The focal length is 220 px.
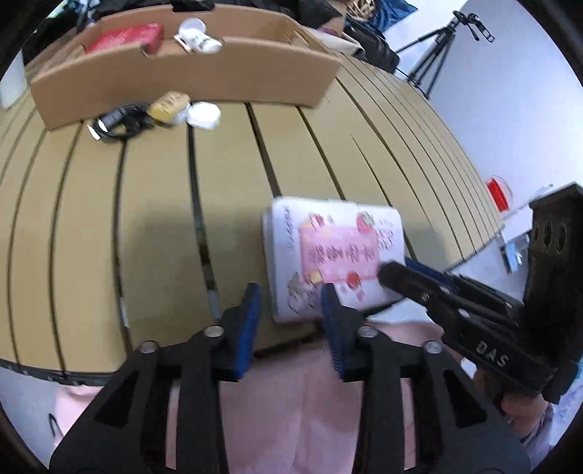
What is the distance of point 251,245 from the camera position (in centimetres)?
14.2

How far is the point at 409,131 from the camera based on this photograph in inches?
12.57

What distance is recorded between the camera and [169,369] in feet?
0.196

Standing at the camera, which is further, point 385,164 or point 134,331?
point 385,164

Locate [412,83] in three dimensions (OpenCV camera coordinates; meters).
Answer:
(0.654, -0.793, 0.867)

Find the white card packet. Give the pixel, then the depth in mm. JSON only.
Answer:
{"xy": [328, 251], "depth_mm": 137}

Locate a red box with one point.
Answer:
(124, 37)

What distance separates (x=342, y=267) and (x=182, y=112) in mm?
174

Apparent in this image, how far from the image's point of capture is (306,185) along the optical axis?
179 mm

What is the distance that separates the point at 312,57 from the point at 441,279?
0.221m

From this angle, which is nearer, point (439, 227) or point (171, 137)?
point (171, 137)

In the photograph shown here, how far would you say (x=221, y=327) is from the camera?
0.082 m

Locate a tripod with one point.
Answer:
(437,47)

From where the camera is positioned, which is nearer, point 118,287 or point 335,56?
point 118,287

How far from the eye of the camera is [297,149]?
19.4 cm

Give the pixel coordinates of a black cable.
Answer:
(116, 122)

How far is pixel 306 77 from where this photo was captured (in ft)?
0.609

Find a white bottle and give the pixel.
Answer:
[198, 38]

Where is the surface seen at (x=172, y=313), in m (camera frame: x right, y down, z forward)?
(-0.066, 0.045, 0.109)

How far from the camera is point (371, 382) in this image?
2.04 inches

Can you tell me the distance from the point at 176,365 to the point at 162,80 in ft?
0.672

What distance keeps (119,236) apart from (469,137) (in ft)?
8.435
